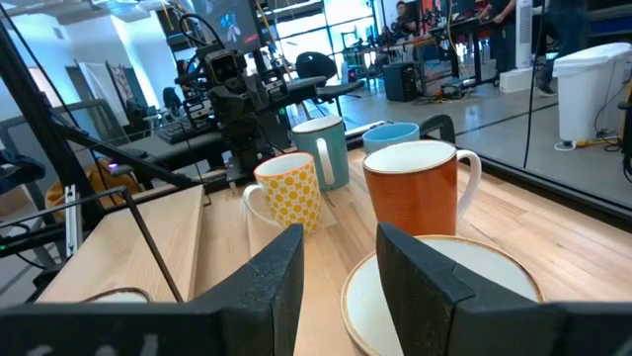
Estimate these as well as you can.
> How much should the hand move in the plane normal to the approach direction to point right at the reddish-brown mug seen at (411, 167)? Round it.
8 cm right, then 4 cm down
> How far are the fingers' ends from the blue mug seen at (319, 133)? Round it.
45 cm
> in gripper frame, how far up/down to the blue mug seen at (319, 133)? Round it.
6 cm down
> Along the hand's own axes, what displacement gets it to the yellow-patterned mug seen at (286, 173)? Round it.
5 cm left, then 8 cm down, then 30 cm forward
